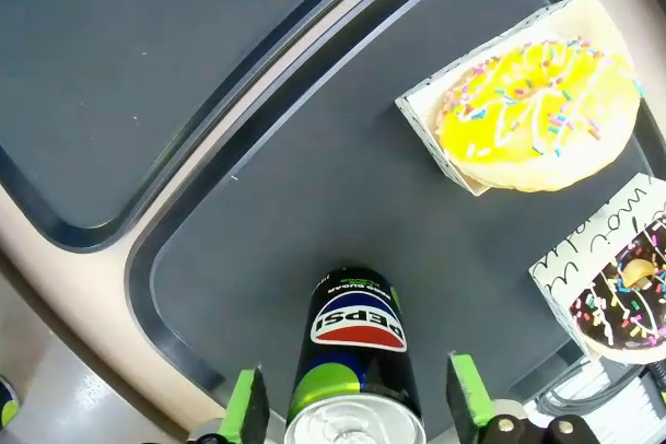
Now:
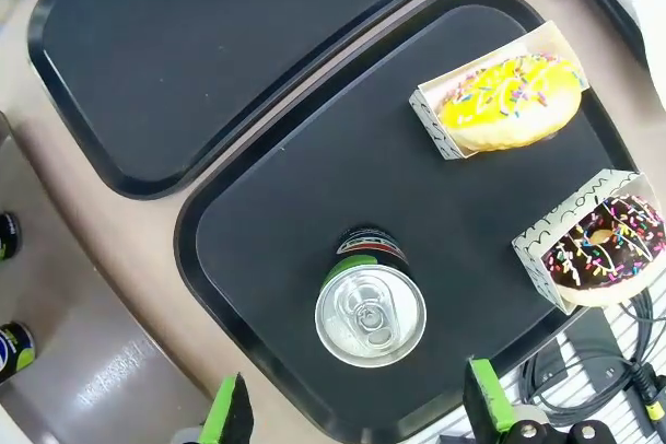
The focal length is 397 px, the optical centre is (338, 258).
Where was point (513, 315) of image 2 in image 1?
[528, 347]
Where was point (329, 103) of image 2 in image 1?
[290, 113]
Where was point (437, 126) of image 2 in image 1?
[437, 150]
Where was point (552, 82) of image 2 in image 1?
[607, 99]
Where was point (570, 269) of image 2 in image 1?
[602, 322]
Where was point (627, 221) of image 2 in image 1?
out of view
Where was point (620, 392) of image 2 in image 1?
[635, 378]
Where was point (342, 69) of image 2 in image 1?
[303, 65]
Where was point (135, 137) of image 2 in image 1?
[64, 176]
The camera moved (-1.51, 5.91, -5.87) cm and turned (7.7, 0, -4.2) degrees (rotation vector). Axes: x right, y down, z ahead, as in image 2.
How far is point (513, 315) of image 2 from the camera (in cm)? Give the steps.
Same point in image 1: (528, 347)
Lens distortion: too large to triangulate
Depth by eye ≈ 30.1 cm
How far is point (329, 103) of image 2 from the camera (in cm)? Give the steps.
Same point in image 1: (290, 113)
Lens distortion: too large to triangulate
Depth by eye ≈ 27.1 cm
